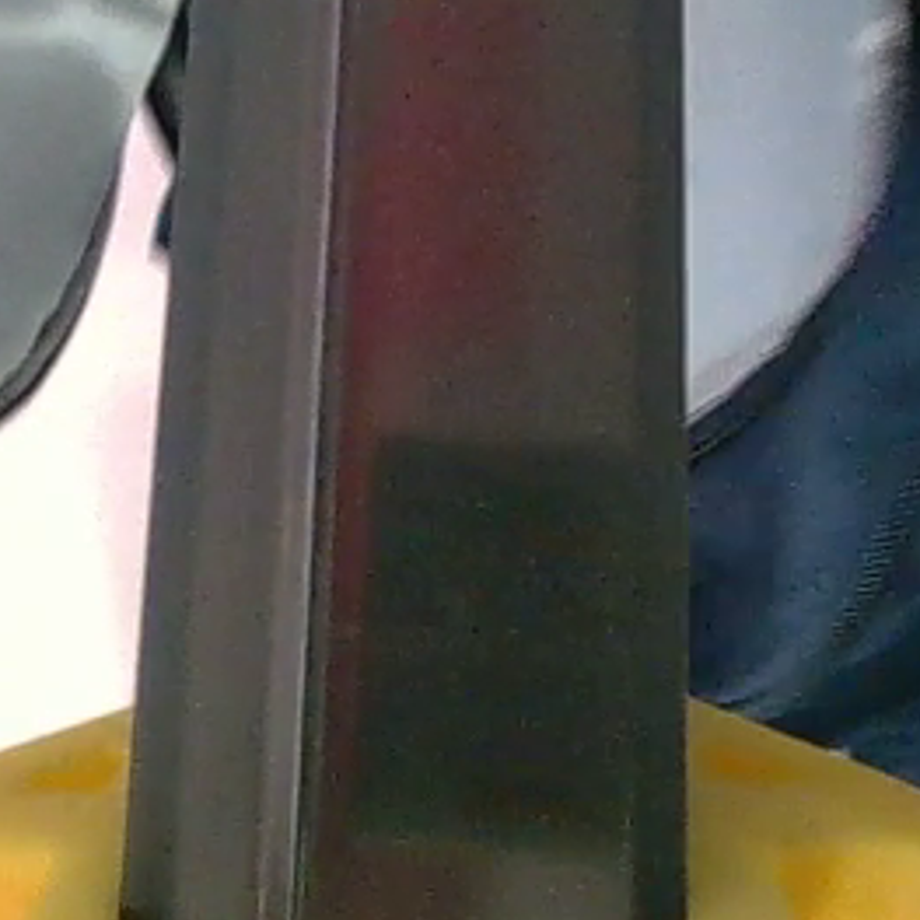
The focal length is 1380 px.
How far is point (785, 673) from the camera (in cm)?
22.9
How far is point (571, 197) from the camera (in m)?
0.071
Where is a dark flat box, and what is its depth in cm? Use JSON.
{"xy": [435, 131], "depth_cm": 7.2}
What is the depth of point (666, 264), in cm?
7.1
